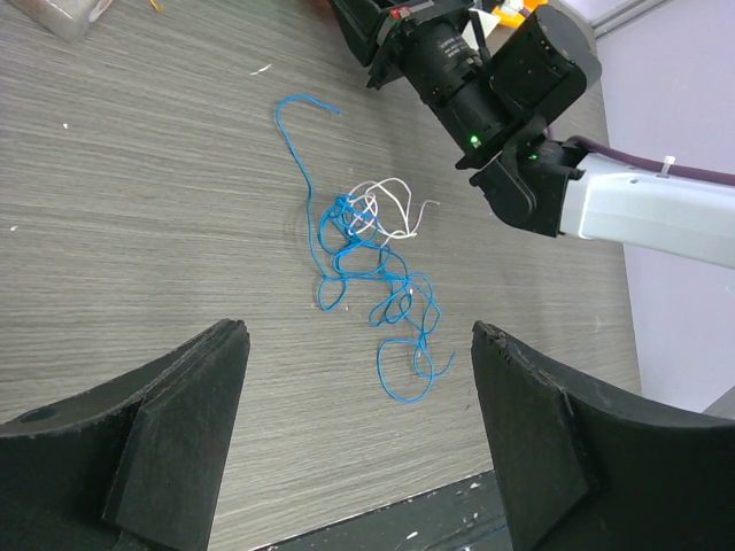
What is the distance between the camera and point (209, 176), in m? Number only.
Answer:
0.334
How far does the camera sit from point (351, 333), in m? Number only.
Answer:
0.394
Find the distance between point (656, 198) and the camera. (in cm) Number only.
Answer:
31.2
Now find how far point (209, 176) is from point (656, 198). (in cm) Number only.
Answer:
32.1
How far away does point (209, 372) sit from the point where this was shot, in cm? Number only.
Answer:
11.3
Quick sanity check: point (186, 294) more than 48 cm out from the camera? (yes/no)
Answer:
no
